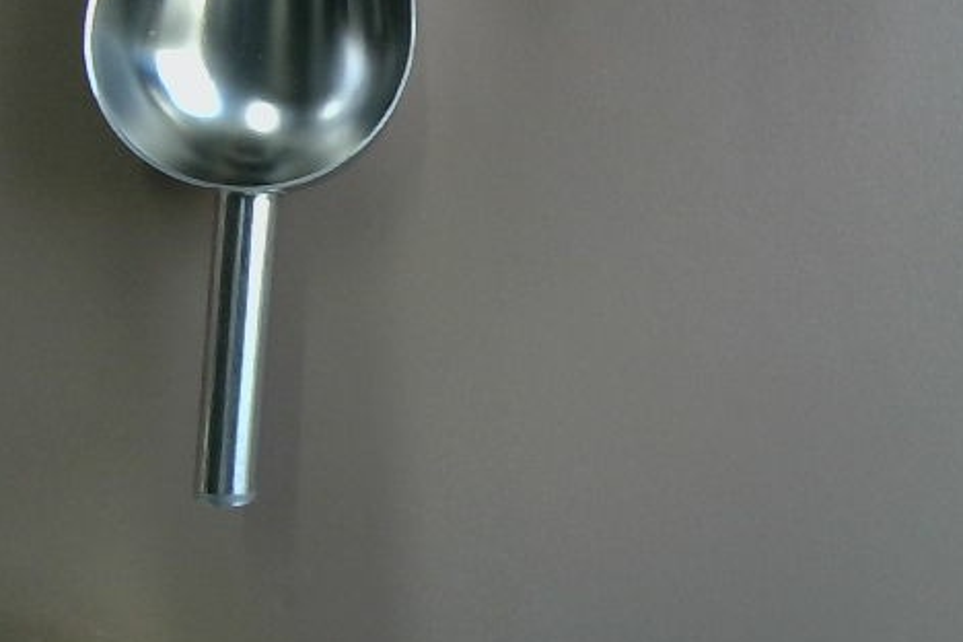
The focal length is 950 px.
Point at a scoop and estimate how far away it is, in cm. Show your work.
Location: (254, 15)
Opposite edges: (112, 126), (381, 126)
Span in pixels = 381 - 112 = 269 px
Physical span ≈ 8.0 cm
Depth = focal length · physical span / span in pixels = 950 · 8.0 / 269 = 28.3 cm
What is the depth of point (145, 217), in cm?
32.8
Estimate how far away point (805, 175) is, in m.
0.328
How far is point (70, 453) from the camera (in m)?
0.338
